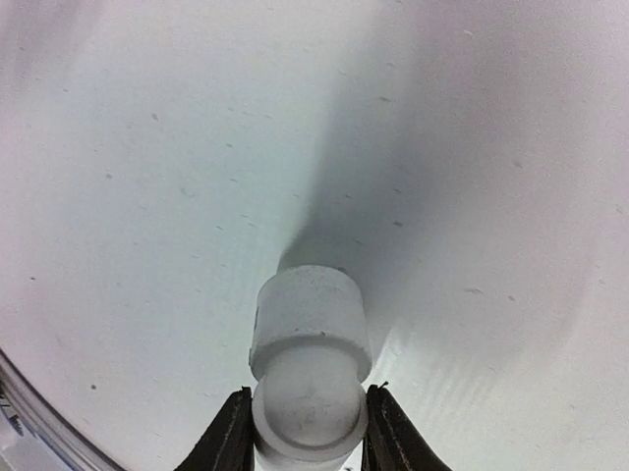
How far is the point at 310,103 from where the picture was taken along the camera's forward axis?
0.11 meters

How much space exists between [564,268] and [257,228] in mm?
117

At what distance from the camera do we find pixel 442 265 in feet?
0.36

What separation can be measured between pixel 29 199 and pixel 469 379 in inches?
10.75

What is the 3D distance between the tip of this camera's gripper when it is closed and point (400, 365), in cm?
4.5

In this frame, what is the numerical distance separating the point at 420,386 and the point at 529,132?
10.3 centimetres

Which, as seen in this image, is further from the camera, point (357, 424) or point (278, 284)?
point (278, 284)

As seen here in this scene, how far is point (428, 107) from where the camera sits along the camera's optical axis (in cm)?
10.2

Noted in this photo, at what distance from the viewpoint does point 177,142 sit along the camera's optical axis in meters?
0.13

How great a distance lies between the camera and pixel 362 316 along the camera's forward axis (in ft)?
0.35

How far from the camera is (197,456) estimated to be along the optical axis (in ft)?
0.20

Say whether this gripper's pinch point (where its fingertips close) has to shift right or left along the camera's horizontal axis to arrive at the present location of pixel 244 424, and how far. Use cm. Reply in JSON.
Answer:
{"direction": "left", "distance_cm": 1.9}

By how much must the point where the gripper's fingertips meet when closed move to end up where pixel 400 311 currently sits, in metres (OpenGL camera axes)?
(0.032, 0.024, -0.025)

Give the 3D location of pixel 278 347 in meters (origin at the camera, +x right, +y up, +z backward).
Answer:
(-0.008, -0.031, -0.090)

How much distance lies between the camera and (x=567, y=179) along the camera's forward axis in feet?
0.30

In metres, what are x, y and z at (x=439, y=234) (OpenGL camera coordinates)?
(0.045, 0.001, -0.109)

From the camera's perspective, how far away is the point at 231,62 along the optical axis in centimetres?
11.9

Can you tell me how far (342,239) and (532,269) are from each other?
0.07 m

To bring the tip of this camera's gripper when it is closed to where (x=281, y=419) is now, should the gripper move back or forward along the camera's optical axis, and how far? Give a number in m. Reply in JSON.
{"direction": "back", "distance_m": 0.018}

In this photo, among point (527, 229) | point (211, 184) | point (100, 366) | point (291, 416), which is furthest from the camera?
point (100, 366)

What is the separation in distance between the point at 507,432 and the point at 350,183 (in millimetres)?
128

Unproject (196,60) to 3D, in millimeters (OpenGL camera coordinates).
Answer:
(-46, 73, -123)

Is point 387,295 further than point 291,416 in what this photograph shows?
Yes

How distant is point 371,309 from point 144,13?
169 mm

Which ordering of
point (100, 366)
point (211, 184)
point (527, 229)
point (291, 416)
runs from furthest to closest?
1. point (100, 366)
2. point (211, 184)
3. point (527, 229)
4. point (291, 416)

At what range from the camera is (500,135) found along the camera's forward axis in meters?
0.10

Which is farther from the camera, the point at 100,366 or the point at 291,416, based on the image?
the point at 100,366
